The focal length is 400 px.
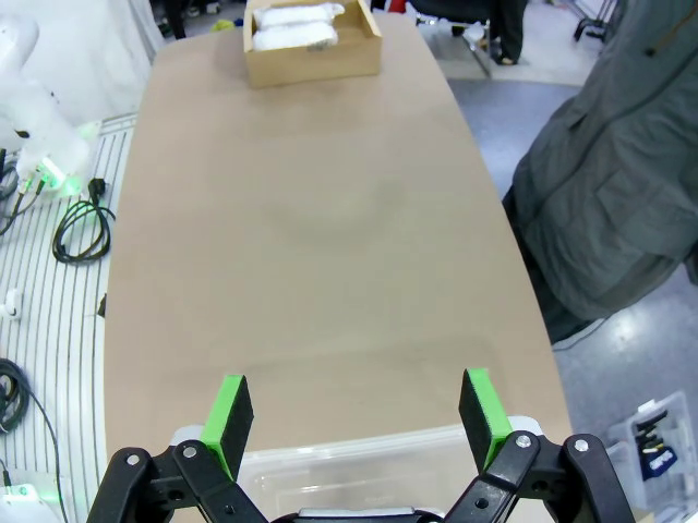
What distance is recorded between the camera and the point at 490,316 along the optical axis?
49.3 centimetres

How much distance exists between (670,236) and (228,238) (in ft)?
2.07

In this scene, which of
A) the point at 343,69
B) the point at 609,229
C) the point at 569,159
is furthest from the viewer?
the point at 343,69

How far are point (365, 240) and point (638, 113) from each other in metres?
0.42

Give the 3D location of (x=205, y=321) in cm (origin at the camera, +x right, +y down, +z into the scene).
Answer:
(-18.4, 6.9, 48.6)

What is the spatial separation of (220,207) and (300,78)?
0.982ft

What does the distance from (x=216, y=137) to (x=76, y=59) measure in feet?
5.01

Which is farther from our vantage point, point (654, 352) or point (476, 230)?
point (654, 352)

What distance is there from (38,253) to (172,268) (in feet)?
1.50

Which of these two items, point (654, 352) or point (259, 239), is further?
point (654, 352)

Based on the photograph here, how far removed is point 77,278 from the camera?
2.143 feet

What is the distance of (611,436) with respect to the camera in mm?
1220

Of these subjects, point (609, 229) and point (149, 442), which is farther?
point (609, 229)

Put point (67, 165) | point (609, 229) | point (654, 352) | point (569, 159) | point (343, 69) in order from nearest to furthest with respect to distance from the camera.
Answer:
point (609, 229) → point (569, 159) → point (343, 69) → point (67, 165) → point (654, 352)

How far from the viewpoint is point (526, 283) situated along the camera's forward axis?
1.689 feet

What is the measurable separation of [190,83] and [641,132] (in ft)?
2.58

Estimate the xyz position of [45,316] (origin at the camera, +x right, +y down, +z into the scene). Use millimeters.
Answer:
(-599, 95, 617)

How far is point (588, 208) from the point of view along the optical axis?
1.733 feet

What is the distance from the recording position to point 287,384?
1.491 ft

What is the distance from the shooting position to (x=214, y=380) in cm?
45.4

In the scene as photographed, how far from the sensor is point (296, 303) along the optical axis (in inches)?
19.63

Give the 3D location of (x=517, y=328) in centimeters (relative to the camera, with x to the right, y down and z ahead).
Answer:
(22.2, 7.9, 48.6)

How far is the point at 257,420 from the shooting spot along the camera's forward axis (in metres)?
0.43
